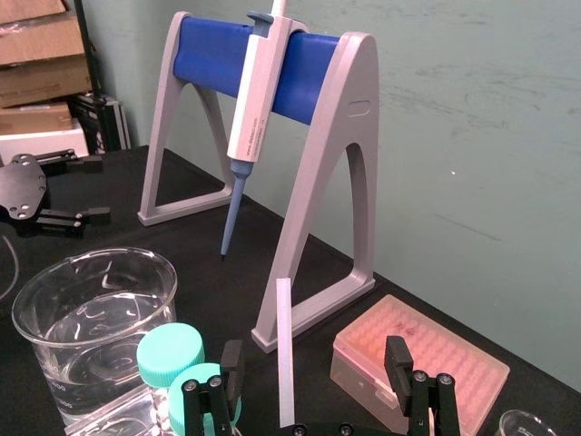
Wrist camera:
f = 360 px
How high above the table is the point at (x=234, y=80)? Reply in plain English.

The point at (x=234, y=80) is 0.219 meters above the table.

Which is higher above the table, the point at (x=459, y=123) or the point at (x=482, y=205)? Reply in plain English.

Of the point at (x=459, y=123) and the point at (x=482, y=205), the point at (x=459, y=123) is higher.

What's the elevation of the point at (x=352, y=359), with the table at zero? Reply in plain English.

Relative to the table, the height of the point at (x=352, y=359) is 0.044 meters.

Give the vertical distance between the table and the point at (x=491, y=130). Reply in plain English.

Relative to the table, the height of the point at (x=491, y=130) is 0.143 meters.

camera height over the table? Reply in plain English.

The lens's height over the table is 0.283 meters.

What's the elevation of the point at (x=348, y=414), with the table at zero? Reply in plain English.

The point at (x=348, y=414) is 0.000 meters above the table.

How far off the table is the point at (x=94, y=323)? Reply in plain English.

Relative to the table, the height of the point at (x=94, y=323) is 0.080 meters.

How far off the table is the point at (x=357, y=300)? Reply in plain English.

Measured up from the table, the point at (x=357, y=300) is at 0.000 meters.

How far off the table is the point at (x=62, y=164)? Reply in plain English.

The point at (x=62, y=164) is 0.131 meters above the table.

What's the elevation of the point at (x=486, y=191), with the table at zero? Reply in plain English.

Measured up from the table, the point at (x=486, y=191) is at 0.045 meters.

